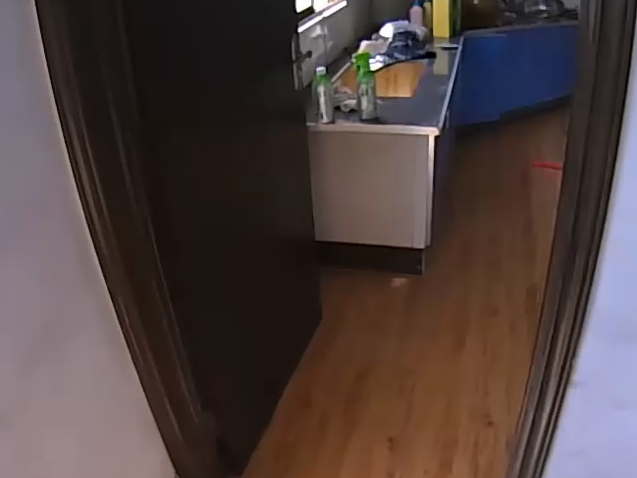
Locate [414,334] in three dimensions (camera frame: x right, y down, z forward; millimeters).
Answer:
(334, 331, 2064)

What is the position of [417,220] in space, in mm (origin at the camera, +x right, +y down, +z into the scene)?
(357, -72, 2180)

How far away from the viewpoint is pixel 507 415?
1719 mm

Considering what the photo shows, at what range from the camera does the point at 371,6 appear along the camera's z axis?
2955 millimetres

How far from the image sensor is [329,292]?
2185mm

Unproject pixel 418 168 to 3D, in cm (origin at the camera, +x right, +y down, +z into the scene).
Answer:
(34.7, -25.2, 209.5)

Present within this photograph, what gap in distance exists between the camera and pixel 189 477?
1.379 m

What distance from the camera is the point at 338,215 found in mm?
2014

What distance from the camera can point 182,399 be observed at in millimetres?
1335

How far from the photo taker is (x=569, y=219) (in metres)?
0.855

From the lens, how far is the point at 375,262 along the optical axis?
2.244m

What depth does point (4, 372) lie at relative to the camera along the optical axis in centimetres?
83.6
